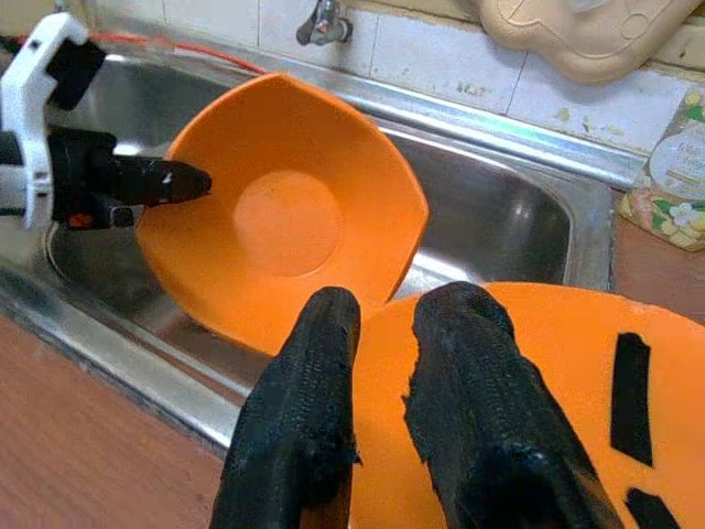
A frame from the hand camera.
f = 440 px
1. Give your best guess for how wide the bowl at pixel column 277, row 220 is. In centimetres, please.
16.1 centimetres
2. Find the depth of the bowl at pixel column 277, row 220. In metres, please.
0.356 metres
